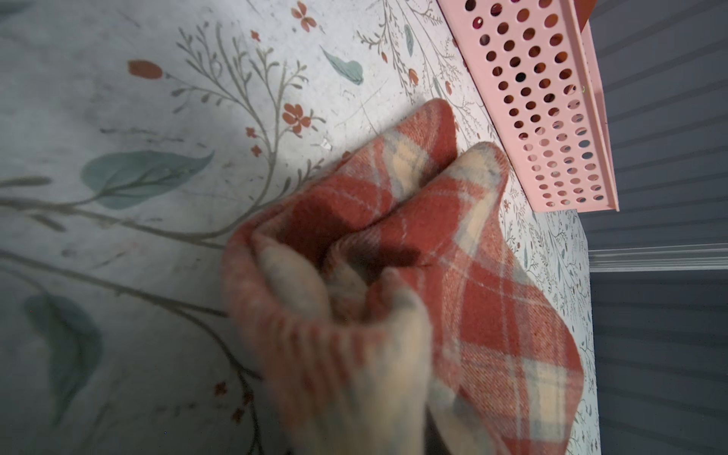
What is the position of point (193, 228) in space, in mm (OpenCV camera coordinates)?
(-53, 0, 79)

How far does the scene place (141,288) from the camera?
6.9cm

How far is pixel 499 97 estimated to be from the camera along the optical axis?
252 mm

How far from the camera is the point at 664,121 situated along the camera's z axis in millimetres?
406

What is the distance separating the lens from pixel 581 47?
0.649ft

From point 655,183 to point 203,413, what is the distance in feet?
2.399

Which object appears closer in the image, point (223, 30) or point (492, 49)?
point (223, 30)

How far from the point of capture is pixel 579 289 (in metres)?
0.491

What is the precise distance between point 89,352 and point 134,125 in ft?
0.186

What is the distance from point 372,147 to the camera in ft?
0.435

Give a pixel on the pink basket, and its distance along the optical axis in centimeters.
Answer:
(543, 99), 23.8 centimeters

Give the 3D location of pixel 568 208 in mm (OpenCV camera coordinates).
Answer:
(251, -21, 310)

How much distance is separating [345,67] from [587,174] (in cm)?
28.4

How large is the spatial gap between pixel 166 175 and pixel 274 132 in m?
0.041

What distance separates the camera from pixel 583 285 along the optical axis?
526 mm

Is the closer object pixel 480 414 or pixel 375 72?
pixel 480 414

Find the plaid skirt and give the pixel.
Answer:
[433,256]

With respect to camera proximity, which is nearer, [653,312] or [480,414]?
[480,414]

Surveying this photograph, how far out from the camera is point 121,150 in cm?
7.0
